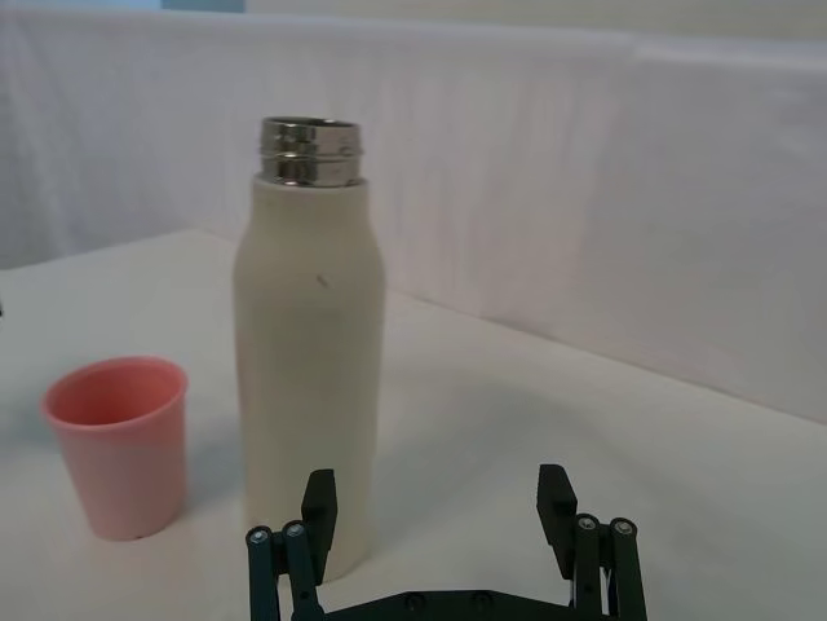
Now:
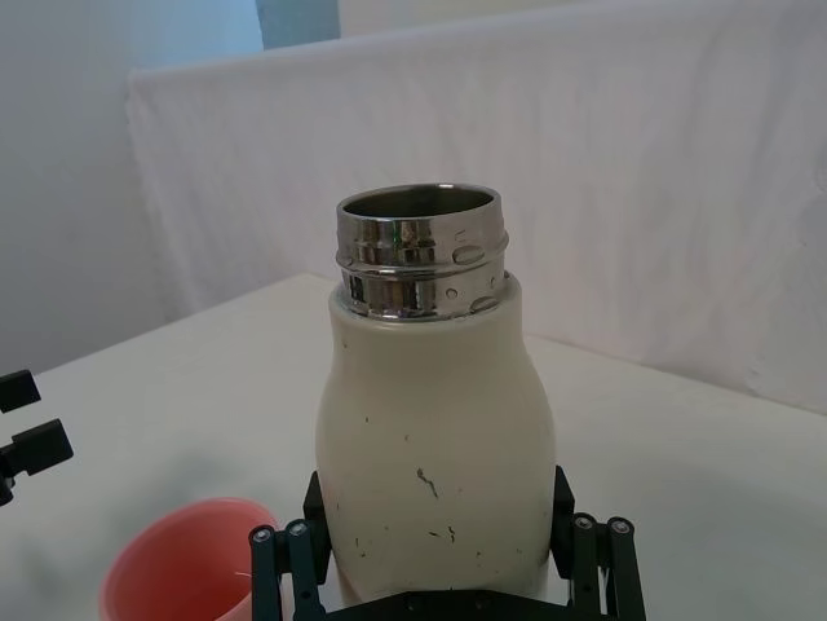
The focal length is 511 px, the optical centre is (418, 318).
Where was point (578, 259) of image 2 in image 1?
[437, 228]
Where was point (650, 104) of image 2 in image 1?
[495, 110]
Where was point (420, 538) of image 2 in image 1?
[302, 306]
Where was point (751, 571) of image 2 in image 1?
[526, 436]
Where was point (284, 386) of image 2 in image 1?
[174, 316]
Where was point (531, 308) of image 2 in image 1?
[398, 268]
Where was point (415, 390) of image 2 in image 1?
[305, 217]
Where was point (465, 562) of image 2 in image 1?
[326, 323]
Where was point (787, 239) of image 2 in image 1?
[579, 222]
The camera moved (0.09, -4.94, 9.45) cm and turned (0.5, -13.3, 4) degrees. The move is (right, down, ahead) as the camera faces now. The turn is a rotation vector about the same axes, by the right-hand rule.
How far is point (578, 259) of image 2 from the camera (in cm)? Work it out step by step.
Same point in image 1: (437, 228)
Lens distortion: small
With the camera's turn undone = (437, 228) rotated by (-0.5, 13.3, -4) degrees = (552, 224)
Shift in y = 224 - 259 = -35 px
Pixels from centre = 224 - 318 = -94 px
Depth = (focal length × move down - pixels from centre × move ahead) / shift = (511 × (-4.94) - (-94) × 9.45) / (-35) = (-2524.34 - (-888.3)) / (-35) = -1636.04 / (-35) = 46.7 cm
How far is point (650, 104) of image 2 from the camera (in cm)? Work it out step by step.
Same point in image 1: (495, 110)
Lens distortion: small
With the camera's turn undone = (495, 110) rotated by (-0.5, 13.3, -4) degrees = (606, 93)
Shift in x = 606 - 650 = -44 px
Pixels from centre = 606 - 418 = 188 px
Depth = (focal length × move right - pixels from centre × move ahead) / shift = (511 × 0.09 - 188 × 9.45) / (-44) = (45.99 - 1776.6) / (-44) = -1730.61 / (-44) = 39.3 cm
